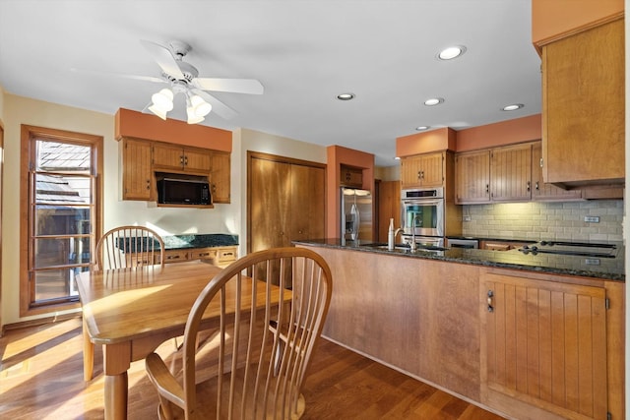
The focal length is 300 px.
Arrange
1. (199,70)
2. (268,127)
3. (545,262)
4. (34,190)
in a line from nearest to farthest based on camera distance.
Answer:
(545,262) → (199,70) → (34,190) → (268,127)

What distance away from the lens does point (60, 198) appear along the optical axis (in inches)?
129

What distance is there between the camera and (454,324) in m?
1.91

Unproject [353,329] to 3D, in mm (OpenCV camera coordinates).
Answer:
(333, 1020, 2551)

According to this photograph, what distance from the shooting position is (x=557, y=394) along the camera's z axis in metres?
1.52

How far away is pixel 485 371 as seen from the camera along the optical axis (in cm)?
177

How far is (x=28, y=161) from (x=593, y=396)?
478 centimetres

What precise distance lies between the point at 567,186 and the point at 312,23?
1899mm

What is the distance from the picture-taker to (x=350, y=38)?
2.04m

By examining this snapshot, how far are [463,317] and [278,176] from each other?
3.28 metres

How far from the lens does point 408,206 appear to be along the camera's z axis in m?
4.62

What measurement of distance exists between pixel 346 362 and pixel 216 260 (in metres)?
2.18

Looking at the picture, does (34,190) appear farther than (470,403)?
Yes

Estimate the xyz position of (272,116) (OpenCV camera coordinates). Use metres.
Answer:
(-0.53, -1.15, 3.66)

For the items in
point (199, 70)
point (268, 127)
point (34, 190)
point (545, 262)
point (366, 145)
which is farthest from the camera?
point (366, 145)

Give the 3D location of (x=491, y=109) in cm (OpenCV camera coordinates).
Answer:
(203, -116, 343)

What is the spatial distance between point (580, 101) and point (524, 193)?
106 inches

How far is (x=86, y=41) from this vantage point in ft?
6.73

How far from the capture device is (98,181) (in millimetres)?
3422

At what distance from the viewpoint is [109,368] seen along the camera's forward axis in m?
1.03

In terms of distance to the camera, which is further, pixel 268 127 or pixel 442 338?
pixel 268 127

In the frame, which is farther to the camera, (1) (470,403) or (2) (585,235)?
(2) (585,235)

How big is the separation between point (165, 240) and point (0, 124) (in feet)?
6.08
